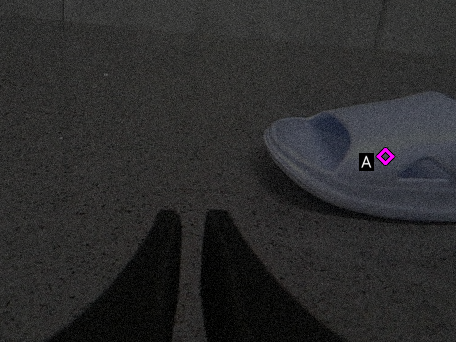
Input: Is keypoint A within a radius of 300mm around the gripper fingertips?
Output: Yes
